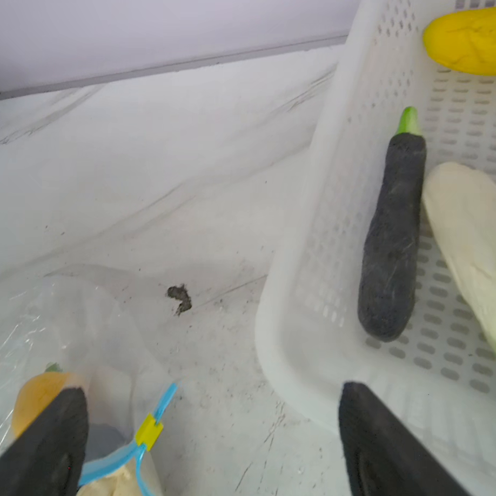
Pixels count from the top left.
Suppose the image were accidentally flipped left-to-right. On which side of centre would the eggplant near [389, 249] then be, left or right?
Answer: left
If one arm comes in from the left edge of the photo and another from the right, which arm is nearer to the eggplant, right or left?
Answer: right
